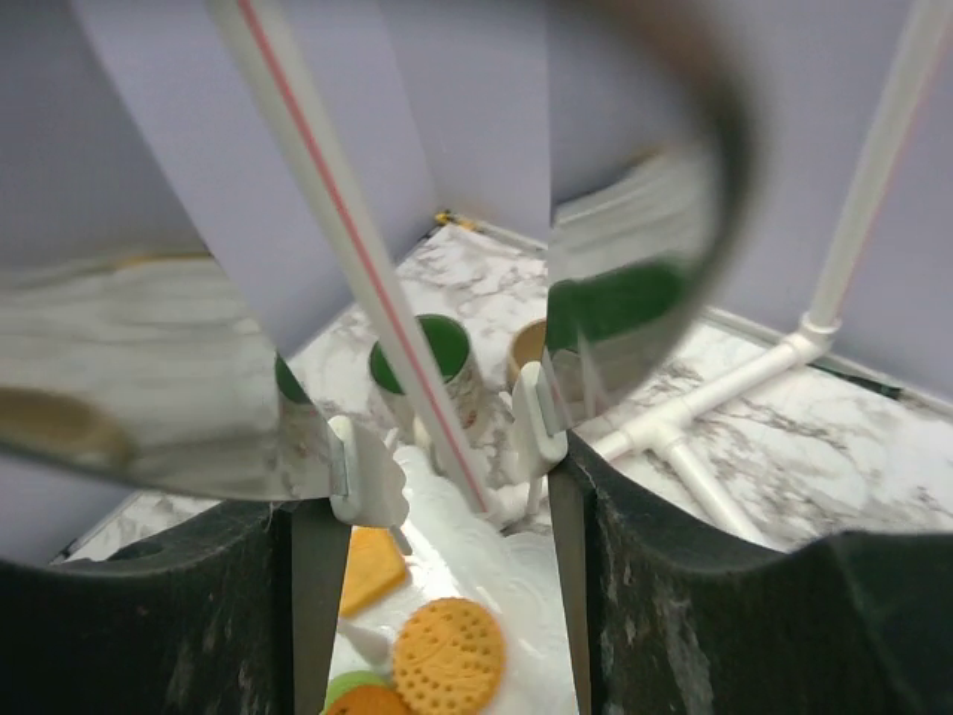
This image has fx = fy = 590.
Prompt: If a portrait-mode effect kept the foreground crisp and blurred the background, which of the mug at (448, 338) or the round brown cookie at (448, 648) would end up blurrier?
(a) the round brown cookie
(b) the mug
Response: (b)

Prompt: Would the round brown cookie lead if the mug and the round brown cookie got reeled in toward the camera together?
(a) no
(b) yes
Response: (b)

